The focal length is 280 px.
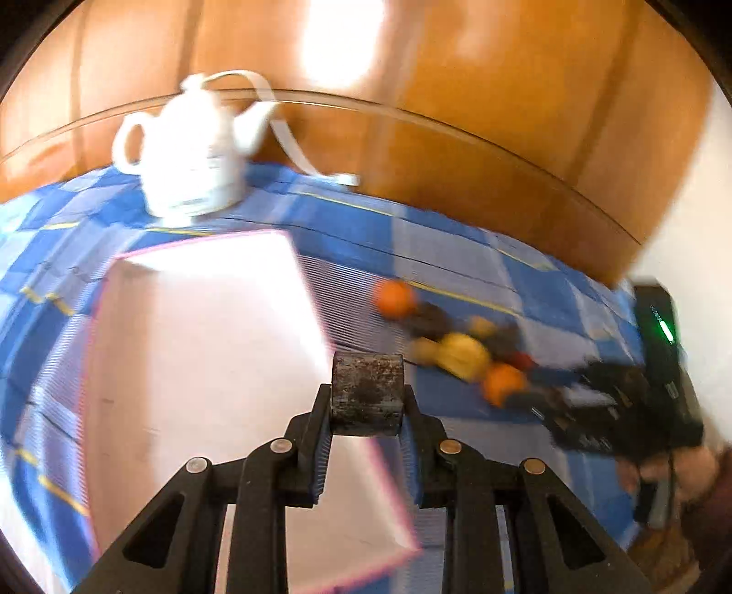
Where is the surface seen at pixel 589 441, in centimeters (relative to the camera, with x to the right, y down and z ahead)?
(14.8, 8.0, 12.7)

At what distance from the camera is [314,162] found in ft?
1.46

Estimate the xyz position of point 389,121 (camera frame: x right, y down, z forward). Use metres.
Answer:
(0.043, -0.332, 0.386)

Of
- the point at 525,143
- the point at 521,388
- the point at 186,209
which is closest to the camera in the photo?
the point at 521,388

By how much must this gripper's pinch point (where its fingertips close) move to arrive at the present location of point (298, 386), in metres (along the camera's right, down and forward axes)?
(-0.048, 0.015, 0.067)

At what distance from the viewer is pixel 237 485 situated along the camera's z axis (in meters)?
0.06

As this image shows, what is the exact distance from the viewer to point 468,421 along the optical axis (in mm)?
216

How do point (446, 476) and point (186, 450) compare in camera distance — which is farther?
point (186, 450)

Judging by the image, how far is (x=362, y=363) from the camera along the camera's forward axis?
10.8cm

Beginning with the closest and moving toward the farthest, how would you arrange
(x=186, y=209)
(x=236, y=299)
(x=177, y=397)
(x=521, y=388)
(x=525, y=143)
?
(x=177, y=397) → (x=521, y=388) → (x=236, y=299) → (x=186, y=209) → (x=525, y=143)

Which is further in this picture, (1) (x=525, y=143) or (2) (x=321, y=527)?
(1) (x=525, y=143)

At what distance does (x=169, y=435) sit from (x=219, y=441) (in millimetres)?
38

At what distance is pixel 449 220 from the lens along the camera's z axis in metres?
0.47

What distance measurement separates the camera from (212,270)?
0.25m

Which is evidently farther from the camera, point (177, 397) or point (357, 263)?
point (357, 263)

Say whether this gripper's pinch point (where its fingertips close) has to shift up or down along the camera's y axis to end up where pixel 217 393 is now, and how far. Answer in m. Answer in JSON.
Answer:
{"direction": "down", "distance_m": 0.019}

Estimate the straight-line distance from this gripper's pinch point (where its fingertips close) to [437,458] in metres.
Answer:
0.06

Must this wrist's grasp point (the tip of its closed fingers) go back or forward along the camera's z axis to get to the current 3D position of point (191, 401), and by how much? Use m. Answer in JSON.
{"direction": "forward", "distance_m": 0.036}

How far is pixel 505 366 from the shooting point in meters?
0.23

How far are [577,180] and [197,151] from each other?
666mm

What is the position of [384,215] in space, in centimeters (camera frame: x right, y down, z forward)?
(3.2, -16.1, 41.9)

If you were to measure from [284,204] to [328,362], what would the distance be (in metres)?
0.28

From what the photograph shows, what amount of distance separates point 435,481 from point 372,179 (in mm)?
503

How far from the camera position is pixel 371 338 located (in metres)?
0.25

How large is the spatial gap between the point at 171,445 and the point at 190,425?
21 millimetres

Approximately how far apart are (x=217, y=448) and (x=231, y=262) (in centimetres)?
18.7

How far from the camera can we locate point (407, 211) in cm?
44.9
